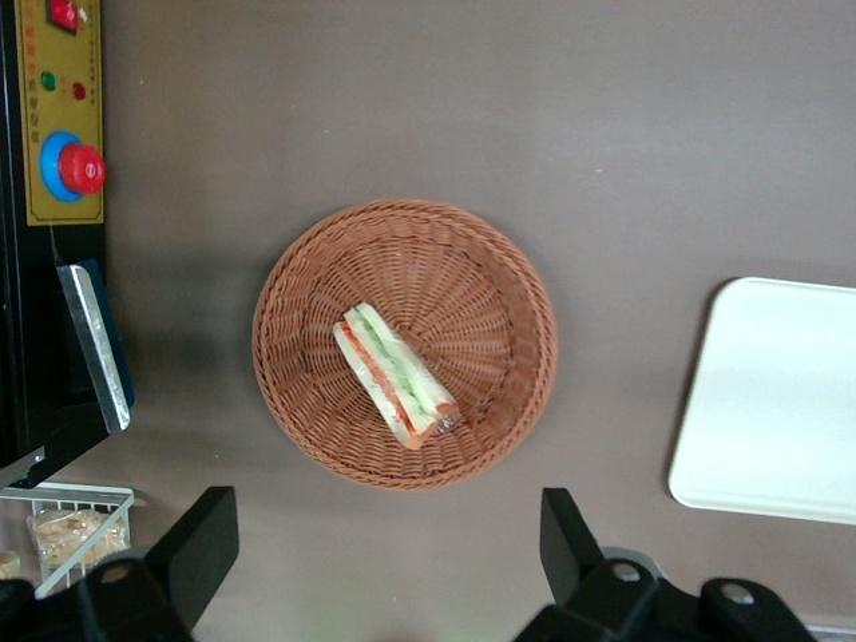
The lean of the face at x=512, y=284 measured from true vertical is 28°.
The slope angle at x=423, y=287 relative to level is 3°.
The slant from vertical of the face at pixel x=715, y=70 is 90°.
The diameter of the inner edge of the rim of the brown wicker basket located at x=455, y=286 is 275 millimetres.
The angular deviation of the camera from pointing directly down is 14°.
